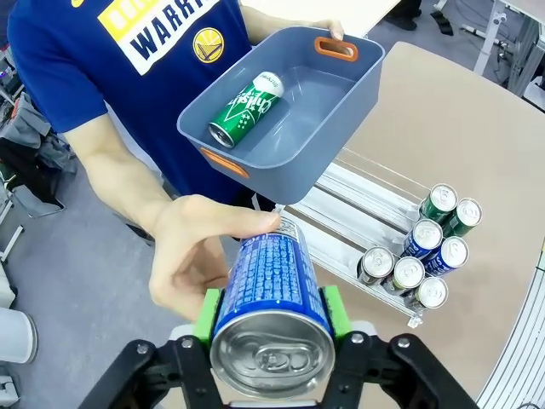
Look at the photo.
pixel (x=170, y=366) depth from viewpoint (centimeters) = 10.8
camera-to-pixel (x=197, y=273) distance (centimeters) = 26.3
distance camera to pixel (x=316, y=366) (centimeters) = 12.7
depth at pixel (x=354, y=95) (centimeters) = 37.6
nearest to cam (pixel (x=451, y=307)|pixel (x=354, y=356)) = pixel (x=354, y=356)
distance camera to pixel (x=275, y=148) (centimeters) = 46.8
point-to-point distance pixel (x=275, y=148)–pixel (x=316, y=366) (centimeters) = 37.9
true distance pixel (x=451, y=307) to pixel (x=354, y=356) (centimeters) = 54.3
